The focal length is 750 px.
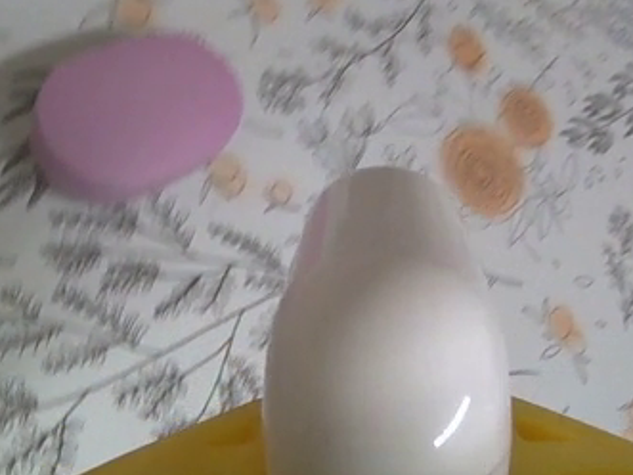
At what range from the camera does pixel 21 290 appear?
201 mm

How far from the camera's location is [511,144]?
30.2 cm

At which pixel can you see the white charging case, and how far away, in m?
[383,372], 0.057 m

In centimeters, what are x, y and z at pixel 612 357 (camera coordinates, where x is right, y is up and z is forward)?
(11.7, -4.7, 29.1)

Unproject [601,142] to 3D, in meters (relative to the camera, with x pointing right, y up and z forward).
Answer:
(0.130, 0.043, 0.329)

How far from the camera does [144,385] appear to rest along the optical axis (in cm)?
20.8

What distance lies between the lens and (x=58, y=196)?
0.213 metres

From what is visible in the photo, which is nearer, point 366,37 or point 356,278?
point 356,278

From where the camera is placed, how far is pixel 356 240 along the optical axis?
0.072 m

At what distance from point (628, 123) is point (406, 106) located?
13.0 centimetres

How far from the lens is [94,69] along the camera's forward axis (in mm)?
202

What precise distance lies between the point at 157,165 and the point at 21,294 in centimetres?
4.8

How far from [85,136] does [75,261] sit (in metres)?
0.036

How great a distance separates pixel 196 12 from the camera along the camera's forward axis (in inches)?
9.91

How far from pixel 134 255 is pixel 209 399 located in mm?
45

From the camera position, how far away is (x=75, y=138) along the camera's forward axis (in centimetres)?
19.4

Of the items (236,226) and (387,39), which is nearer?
(236,226)

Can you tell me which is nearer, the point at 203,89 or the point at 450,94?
the point at 203,89
